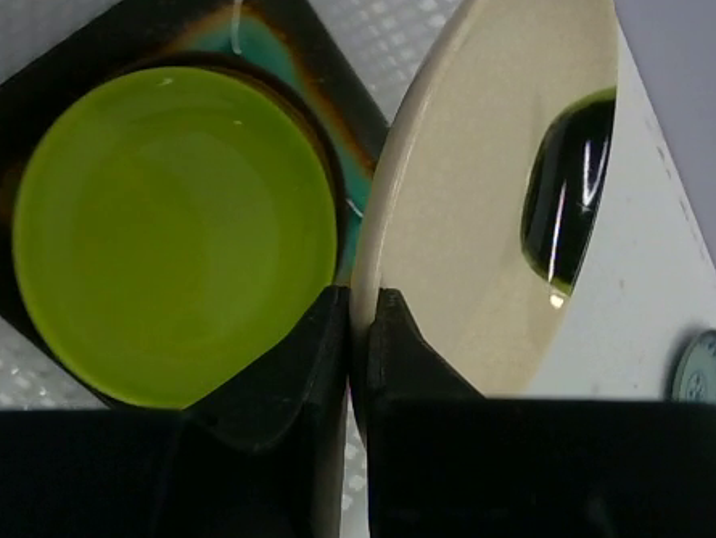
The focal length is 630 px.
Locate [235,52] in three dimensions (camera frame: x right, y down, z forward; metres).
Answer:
(-0.058, -0.103, 0.296)

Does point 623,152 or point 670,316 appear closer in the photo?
point 623,152

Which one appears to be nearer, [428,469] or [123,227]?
[428,469]

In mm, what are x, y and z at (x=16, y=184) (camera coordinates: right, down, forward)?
(-132, -33, 246)

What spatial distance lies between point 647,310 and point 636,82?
0.729 ft

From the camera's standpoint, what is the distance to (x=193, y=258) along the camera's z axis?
0.899ft

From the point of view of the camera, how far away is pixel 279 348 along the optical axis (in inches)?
4.15

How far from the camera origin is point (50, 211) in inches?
9.54

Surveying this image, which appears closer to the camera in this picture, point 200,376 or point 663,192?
point 200,376

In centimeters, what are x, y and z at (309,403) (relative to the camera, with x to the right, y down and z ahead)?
(-0.6, 1.7, 8.2)

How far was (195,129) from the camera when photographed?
26.9 centimetres

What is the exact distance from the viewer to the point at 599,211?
0.553 meters

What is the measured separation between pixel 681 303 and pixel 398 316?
2.069 feet

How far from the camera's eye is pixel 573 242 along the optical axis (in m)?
0.260

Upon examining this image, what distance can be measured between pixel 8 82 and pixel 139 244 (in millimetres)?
78

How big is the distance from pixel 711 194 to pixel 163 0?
0.574 m

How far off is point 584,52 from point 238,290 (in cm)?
17.3

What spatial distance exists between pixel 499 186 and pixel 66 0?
17.0 centimetres

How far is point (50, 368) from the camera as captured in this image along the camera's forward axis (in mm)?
293

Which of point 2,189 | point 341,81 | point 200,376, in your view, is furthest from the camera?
point 341,81

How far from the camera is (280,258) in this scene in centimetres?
29.2

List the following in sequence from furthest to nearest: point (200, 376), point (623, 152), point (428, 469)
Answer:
point (623, 152) > point (200, 376) > point (428, 469)

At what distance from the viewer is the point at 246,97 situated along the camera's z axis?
0.274m
